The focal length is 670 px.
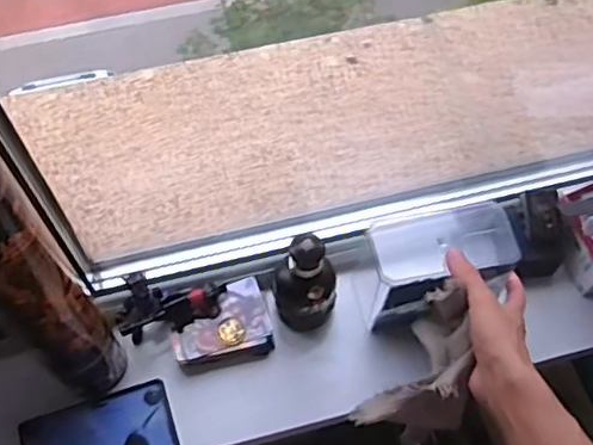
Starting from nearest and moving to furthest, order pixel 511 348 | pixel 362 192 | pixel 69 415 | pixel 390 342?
pixel 511 348 → pixel 69 415 → pixel 390 342 → pixel 362 192

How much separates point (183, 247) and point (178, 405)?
15.8 cm

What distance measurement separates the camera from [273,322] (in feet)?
2.20

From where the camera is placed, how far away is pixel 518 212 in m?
0.68

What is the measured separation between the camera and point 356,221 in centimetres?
69.8

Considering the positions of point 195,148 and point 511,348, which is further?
point 195,148

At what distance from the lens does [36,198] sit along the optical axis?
1.629 ft

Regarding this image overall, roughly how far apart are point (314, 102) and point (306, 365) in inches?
12.72

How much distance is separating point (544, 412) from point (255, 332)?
275 mm

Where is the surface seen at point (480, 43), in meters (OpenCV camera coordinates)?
(0.233, -0.225, 0.866)

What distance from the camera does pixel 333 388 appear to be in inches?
25.96

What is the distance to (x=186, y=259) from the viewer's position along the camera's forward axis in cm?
67.8

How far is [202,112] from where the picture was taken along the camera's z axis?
0.80 metres

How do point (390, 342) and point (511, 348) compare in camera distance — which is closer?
point (511, 348)

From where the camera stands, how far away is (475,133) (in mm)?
782

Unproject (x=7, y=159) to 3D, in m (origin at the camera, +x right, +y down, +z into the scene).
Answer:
(-0.191, -0.041, 0.445)

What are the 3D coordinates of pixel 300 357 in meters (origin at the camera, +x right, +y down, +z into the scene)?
(0.003, 0.137, 0.665)

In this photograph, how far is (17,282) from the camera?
1.382 ft

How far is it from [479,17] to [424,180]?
27.8 centimetres

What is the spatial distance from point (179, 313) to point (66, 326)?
14.0 cm

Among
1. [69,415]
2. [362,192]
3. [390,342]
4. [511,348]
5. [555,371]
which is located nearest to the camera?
[511,348]

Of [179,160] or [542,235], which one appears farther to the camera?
[179,160]

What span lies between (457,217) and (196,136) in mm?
326
